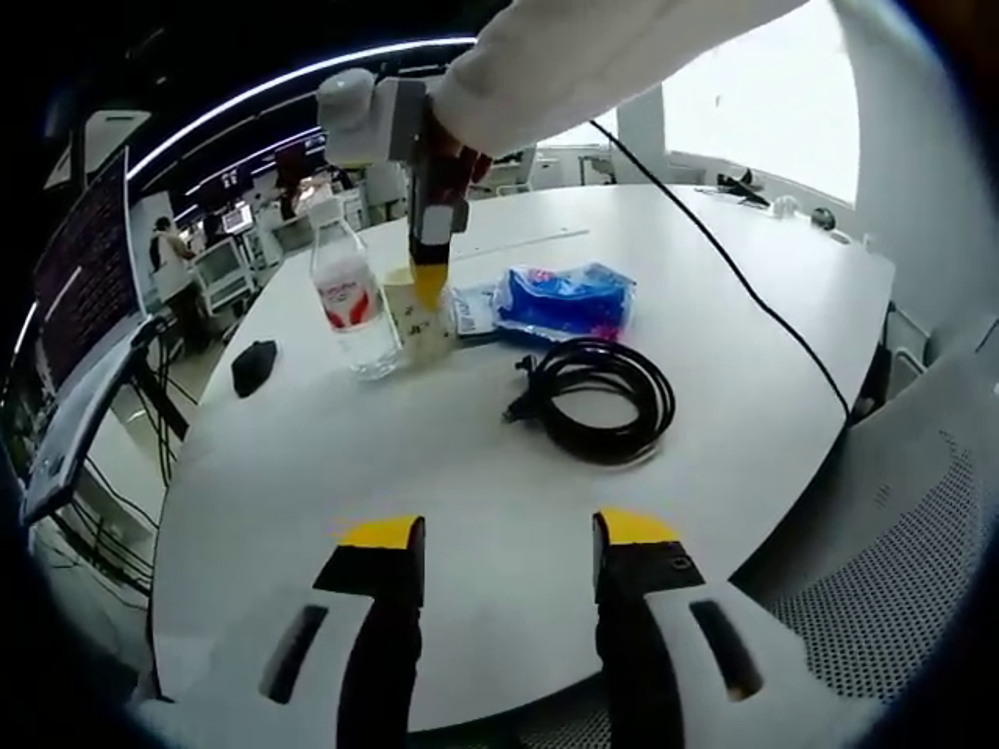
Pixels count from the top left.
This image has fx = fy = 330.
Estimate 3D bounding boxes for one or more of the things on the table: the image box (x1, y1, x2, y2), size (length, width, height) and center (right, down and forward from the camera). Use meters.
1. coiled black cable: [504, 337, 676, 465], [0.119, 0.113, 0.019], [0.075, 0.015, 0.246] m

